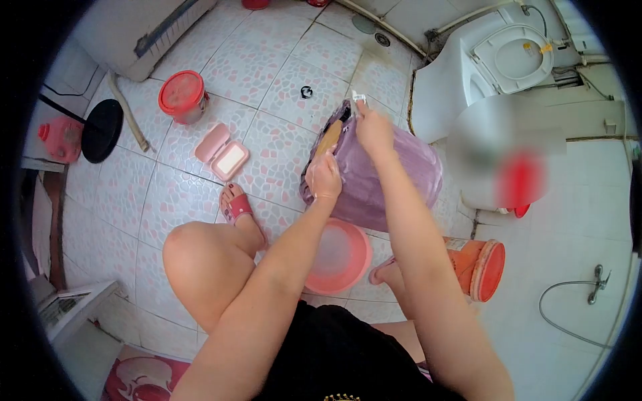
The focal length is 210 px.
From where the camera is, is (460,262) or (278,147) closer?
(278,147)

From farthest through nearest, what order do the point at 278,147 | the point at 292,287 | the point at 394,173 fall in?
the point at 278,147
the point at 394,173
the point at 292,287

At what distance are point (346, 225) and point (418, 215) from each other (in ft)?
1.487

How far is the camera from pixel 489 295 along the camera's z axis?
73.5 cm

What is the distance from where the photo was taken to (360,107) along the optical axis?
1.333 ft

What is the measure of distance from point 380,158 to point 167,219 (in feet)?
2.197

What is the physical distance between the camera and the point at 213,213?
59.9 centimetres

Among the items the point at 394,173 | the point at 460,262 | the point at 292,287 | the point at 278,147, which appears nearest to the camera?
the point at 292,287

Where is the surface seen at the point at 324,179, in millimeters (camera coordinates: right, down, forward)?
(-14, -56, 433)

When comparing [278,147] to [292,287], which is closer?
[292,287]

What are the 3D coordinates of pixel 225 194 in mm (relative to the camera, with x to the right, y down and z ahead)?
(-337, -36, 595)

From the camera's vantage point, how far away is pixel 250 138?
640 mm

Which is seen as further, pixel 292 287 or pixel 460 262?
pixel 460 262

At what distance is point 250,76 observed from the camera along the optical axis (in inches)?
24.09

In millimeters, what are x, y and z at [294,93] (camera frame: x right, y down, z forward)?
(-140, -427, 687)

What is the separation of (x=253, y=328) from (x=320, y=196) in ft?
1.010

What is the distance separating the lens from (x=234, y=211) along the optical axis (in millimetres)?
585

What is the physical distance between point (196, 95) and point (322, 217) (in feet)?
1.715

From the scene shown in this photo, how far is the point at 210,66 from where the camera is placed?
53.4 cm

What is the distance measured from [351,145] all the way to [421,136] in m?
0.690

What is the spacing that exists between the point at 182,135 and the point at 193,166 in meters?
0.122

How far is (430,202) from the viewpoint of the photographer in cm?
54.2

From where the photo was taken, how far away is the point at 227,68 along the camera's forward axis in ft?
1.863
